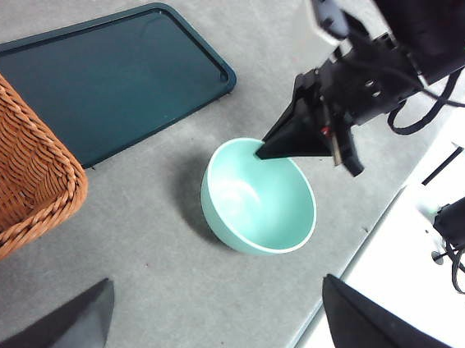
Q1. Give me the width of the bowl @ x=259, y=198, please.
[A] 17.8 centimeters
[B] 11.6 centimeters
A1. B

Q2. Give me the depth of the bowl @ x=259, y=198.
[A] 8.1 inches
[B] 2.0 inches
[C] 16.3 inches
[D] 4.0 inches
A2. C

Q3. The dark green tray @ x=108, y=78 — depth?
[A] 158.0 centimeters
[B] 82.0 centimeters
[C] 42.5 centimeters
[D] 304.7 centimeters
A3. C

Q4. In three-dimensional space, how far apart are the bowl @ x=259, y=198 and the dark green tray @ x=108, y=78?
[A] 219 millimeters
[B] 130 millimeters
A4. A

